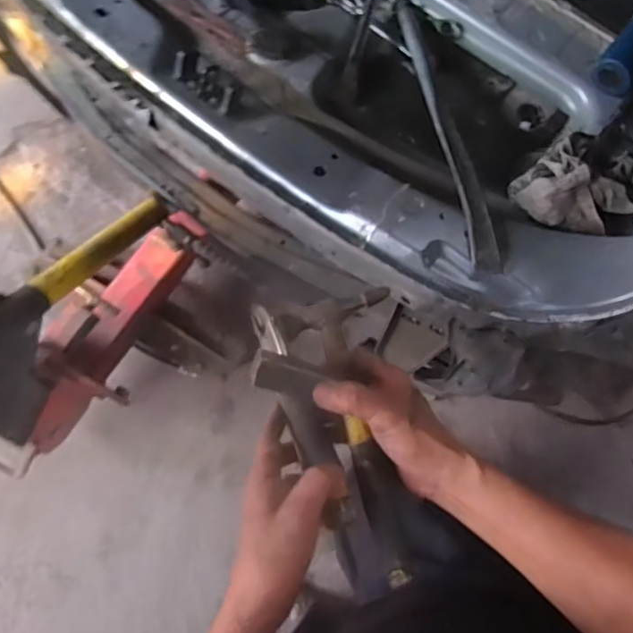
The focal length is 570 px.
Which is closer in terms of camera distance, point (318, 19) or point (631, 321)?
point (631, 321)

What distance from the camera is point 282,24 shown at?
798 mm

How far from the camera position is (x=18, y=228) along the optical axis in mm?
1566

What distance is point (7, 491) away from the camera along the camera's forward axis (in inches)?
54.66

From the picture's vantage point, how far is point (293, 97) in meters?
0.778

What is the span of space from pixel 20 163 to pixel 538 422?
154.9 cm

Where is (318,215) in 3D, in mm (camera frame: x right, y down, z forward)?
(5, -128, 692)

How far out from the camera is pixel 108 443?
1.404 meters

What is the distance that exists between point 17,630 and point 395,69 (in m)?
1.357

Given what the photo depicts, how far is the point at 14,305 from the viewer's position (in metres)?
0.965

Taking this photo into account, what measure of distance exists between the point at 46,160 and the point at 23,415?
80.5cm

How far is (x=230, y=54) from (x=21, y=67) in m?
0.512

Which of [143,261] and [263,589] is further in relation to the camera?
[143,261]

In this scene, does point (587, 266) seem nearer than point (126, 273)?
Yes

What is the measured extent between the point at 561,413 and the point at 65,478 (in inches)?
46.47

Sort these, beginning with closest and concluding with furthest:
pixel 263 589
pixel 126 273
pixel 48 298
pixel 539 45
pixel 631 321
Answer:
pixel 263 589 < pixel 631 321 < pixel 539 45 < pixel 48 298 < pixel 126 273

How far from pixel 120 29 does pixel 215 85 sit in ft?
0.522

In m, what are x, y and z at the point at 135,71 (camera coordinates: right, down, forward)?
(-0.235, -0.326, 0.742)

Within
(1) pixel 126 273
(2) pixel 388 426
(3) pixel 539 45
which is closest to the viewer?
(2) pixel 388 426

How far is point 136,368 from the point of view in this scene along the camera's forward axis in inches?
55.37

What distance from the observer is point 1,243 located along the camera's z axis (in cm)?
154.5

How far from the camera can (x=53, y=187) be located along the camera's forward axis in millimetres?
1598

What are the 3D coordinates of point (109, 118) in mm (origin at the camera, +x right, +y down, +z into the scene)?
(-302, -298, 845)
